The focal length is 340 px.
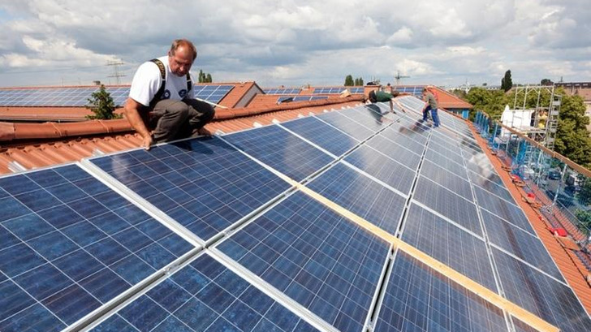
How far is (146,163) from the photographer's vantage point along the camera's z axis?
4395 millimetres

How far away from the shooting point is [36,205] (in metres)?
3.05

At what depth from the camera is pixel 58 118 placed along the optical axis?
31.9 metres

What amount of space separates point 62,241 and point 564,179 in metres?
18.2

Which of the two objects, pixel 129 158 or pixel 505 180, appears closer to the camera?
pixel 129 158

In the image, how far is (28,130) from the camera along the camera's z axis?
17.1 ft

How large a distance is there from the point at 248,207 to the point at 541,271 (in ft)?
19.6

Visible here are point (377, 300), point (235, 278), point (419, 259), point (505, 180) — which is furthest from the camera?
point (505, 180)

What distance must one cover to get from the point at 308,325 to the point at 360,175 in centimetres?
450

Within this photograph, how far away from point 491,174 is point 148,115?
1237 centimetres

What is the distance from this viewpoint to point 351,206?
5.63m

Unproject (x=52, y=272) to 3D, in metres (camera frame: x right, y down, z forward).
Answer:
(-1.81, 0.79, 2.56)

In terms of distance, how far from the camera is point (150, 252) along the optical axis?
3100mm

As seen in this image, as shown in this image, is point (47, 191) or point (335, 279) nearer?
point (47, 191)

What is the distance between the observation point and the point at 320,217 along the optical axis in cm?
497

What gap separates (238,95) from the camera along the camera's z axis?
1486 inches

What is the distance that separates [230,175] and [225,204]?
799 millimetres

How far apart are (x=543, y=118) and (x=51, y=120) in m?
52.2

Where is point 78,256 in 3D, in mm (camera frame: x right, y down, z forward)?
(-1753, 734, 2777)

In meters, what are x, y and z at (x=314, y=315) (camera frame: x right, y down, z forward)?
(0.17, 1.37, 3.15)

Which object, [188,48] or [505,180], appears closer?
[188,48]

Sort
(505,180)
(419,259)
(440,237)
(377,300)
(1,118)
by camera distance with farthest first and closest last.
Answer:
(1,118)
(505,180)
(440,237)
(419,259)
(377,300)

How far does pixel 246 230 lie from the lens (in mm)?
3963
